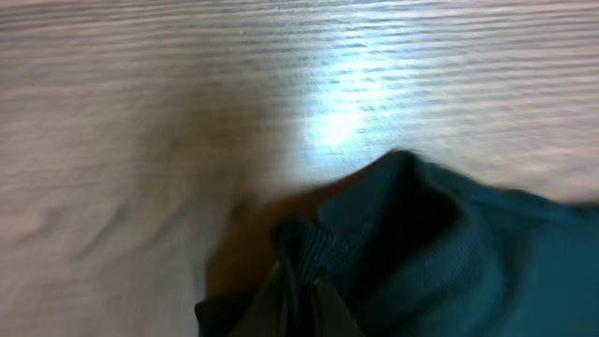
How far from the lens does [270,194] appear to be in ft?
0.485

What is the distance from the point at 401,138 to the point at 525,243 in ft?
0.294

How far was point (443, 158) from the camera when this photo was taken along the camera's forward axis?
0.150 metres

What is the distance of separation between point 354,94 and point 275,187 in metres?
0.058

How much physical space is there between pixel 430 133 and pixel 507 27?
60 mm

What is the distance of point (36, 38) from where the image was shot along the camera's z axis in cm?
13.1

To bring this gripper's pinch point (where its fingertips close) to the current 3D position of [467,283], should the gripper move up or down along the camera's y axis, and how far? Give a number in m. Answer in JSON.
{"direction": "down", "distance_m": 0.023}

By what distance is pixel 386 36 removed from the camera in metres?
0.139

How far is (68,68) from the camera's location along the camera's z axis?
133 mm

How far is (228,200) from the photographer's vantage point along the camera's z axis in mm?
147

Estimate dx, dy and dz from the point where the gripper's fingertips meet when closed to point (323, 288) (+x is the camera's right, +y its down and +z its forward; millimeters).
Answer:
(6, -5, -22)

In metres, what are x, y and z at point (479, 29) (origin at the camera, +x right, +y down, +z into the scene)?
(0.083, -0.065, 0.140)

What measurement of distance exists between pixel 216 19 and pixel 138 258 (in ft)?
0.393

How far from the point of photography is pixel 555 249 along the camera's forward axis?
16.0cm

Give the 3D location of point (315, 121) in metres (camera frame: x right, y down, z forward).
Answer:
(0.007, -0.023, 0.143)

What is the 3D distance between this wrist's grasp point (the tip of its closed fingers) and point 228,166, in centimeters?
6.9

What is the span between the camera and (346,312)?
0.207 feet

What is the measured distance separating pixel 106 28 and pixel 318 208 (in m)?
0.125

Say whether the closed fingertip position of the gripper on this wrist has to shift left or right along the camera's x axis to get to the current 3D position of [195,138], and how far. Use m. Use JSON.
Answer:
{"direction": "left", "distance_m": 0.048}

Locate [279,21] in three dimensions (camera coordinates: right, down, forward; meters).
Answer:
(-0.010, -0.066, 0.135)

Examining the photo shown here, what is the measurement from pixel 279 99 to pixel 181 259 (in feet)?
0.303

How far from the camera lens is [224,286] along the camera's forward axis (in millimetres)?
154
